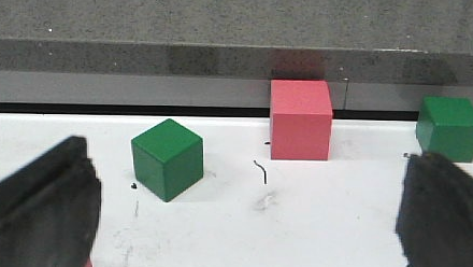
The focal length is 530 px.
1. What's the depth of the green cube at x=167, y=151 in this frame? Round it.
47 cm
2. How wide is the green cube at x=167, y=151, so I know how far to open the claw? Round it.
7 cm
